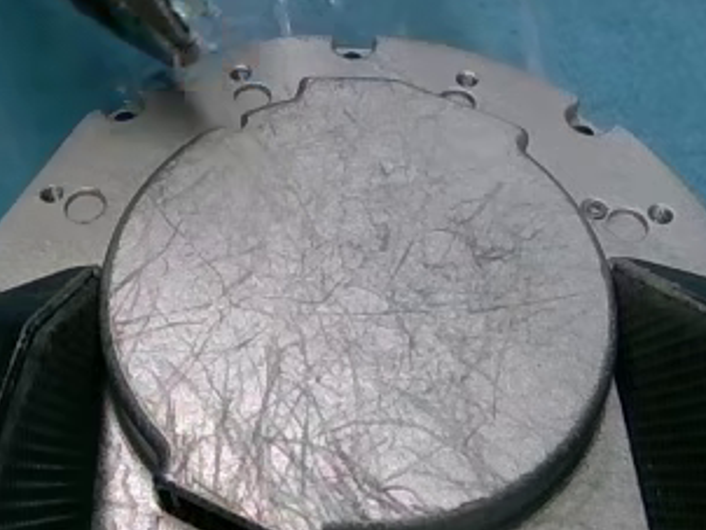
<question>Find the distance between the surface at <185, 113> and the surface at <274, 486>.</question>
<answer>53 mm.</answer>
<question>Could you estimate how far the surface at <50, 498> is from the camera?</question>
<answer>76 mm.</answer>
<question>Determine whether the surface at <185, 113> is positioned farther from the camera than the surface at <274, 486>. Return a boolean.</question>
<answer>True</answer>
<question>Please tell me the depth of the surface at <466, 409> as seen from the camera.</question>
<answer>89 mm.</answer>
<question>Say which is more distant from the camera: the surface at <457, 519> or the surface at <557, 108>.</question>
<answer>The surface at <557, 108>.</answer>
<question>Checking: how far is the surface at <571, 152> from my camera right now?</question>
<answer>118 mm.</answer>
